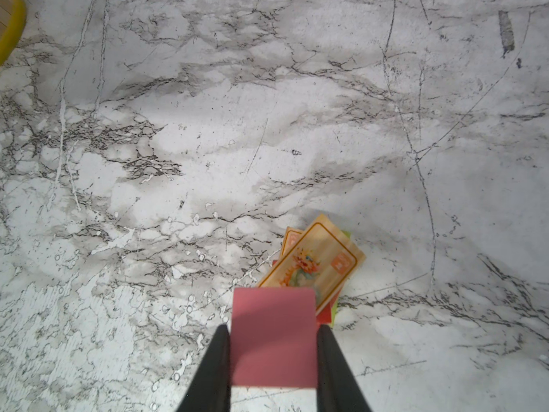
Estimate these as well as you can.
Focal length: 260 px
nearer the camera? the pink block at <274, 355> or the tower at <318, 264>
pink block
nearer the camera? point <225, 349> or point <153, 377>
point <225, 349>
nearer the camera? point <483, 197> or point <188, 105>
point <483, 197>
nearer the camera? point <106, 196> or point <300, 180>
point <300, 180>
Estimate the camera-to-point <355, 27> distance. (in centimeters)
24.8
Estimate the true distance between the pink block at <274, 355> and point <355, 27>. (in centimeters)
27.6
